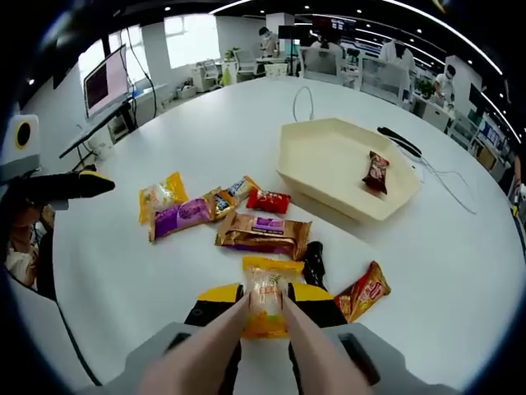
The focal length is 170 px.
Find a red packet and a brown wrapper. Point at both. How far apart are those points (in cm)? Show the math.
Red packet: pixel (269, 200), depth ≈ 17.8 cm
Brown wrapper: pixel (263, 234), depth ≈ 14.4 cm
Difference in the image plane ≈ 2.9 cm
Depth difference = 17.8 - 14.4 = 3.4 cm
Distance = √(difference in the image plane² + depth difference²) = √(2.9² + 3.4²) = 4.5 cm
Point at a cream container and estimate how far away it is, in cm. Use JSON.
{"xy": [329, 169], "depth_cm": 21.9}
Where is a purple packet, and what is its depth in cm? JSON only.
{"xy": [181, 217], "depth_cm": 16.3}
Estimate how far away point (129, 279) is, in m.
0.132
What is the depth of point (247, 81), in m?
0.674
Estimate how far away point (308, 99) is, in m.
0.442
